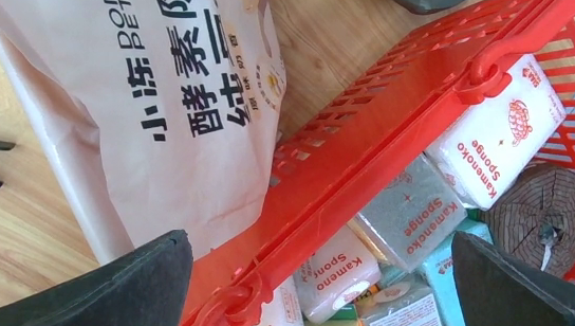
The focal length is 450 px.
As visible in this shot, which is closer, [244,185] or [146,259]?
[146,259]

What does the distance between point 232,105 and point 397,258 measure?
182mm

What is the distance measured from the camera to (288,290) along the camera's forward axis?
307 mm

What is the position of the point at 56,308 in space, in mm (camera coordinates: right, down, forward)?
(-42, 26, 84)

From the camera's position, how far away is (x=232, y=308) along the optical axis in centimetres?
18.4

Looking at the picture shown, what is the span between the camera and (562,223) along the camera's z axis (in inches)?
15.73

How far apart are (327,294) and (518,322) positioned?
26.4cm

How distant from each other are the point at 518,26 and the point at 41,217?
37.4 centimetres

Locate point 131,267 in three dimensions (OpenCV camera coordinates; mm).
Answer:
(-36, 25, 108)

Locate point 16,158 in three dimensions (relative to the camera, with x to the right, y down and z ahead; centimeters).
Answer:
(-21.3, -0.3, 37.4)

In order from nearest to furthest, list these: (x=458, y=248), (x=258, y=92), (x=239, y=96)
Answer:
(x=458, y=248), (x=239, y=96), (x=258, y=92)

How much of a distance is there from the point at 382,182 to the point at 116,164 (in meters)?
0.112

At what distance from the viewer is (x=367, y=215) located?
0.328 m

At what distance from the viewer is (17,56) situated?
164 mm

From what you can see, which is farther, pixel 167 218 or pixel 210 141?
pixel 210 141

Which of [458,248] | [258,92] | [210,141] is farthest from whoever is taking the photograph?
[258,92]

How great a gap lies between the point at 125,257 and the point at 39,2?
0.327 feet

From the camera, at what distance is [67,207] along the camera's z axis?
1.277 ft

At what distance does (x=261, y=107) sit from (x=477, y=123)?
0.170 metres

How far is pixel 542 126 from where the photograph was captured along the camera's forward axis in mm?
347

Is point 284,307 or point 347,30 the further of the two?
point 347,30

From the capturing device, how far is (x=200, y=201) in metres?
0.209

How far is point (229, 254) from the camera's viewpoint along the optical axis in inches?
9.13
